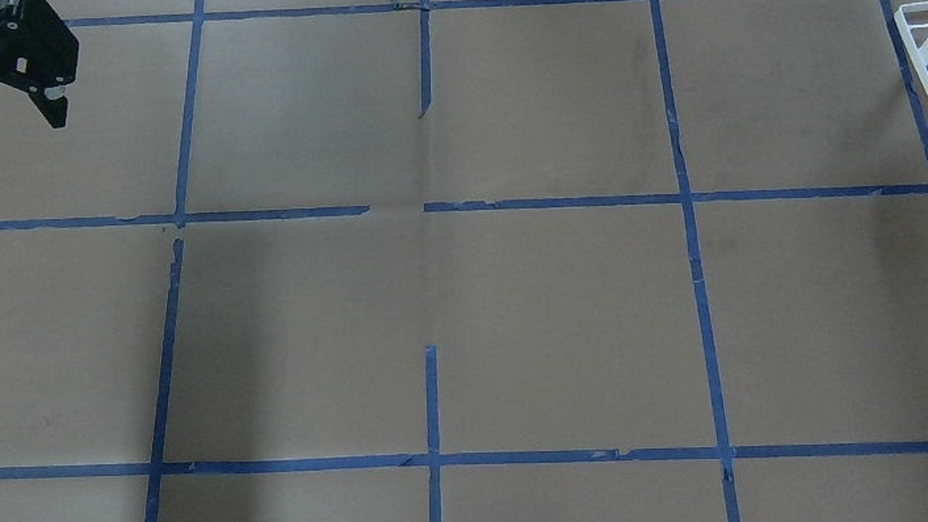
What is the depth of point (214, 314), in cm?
85.3
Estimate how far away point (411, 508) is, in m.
0.77
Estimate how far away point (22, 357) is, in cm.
83.9
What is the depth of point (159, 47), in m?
0.98
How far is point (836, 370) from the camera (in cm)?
79.8
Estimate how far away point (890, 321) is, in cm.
81.3
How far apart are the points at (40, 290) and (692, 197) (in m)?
0.63
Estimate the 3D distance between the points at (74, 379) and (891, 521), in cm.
70.9
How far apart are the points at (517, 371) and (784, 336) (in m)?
0.24
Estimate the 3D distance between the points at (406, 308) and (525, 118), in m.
0.23
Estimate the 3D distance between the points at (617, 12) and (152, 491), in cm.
65.3
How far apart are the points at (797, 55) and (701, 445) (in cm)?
41.8
